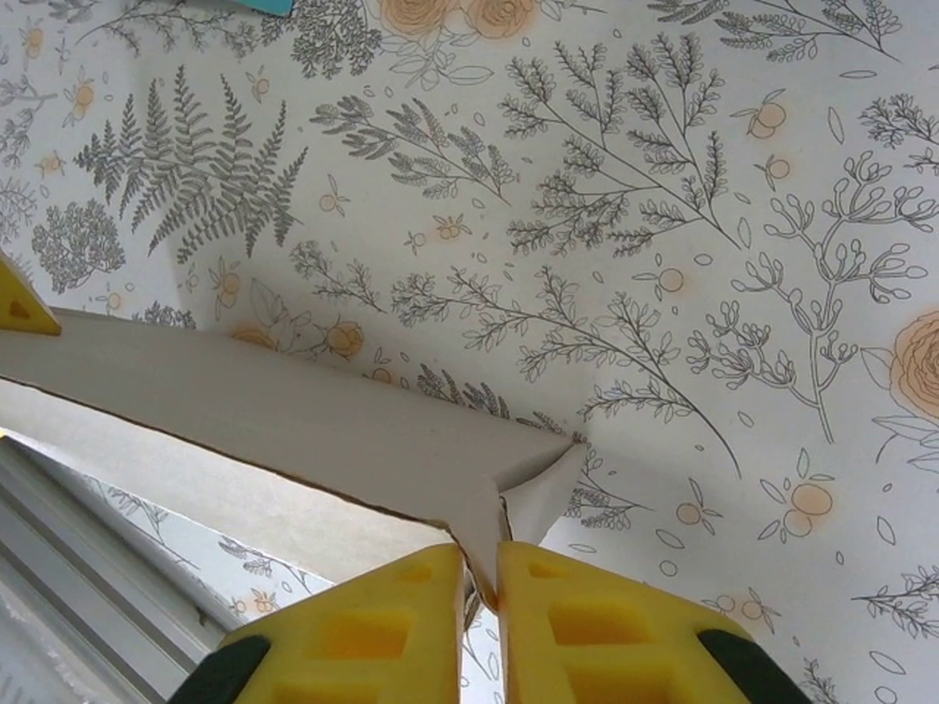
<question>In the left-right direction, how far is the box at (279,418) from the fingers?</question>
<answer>I'd say 51 millimetres to the left.</answer>
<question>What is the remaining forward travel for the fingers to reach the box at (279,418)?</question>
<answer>About 58 millimetres along the axis.</answer>
